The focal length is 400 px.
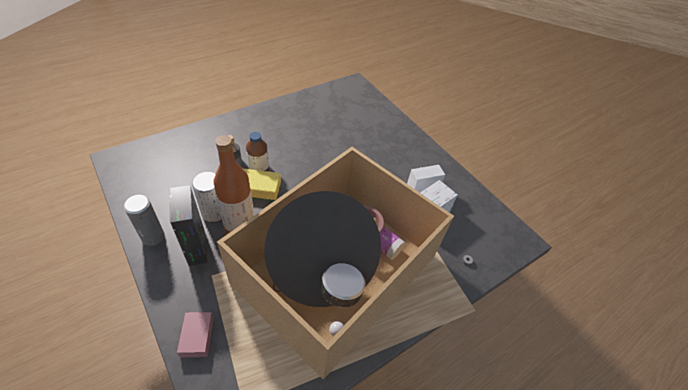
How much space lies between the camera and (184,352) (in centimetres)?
77.6

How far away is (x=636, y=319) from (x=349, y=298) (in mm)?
1600

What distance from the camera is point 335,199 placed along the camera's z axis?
794mm

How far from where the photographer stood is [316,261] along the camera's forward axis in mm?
809

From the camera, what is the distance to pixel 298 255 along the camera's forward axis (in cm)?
80.1

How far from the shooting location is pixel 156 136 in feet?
3.92

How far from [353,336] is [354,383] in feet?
0.33

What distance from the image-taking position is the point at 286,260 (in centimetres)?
79.4

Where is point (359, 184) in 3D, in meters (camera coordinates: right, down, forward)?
(0.041, -0.026, 1.037)

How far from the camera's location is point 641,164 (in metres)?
2.36

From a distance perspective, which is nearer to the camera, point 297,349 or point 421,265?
point 297,349

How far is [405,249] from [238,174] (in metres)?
0.45

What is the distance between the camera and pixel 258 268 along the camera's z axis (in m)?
0.93

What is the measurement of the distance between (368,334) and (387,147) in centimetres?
60.0

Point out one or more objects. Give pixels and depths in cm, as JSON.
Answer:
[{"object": "plate", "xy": [320, 244], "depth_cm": 80.8}, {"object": "box", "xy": [425, 177], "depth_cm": 106.3}, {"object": "can", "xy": [206, 197], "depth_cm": 93.2}, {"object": "block", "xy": [195, 335], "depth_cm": 79.9}]

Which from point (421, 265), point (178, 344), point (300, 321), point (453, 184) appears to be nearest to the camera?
point (300, 321)

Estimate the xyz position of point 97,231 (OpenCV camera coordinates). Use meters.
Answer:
(-1.087, 0.163, 1.755)

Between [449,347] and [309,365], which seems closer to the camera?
[309,365]
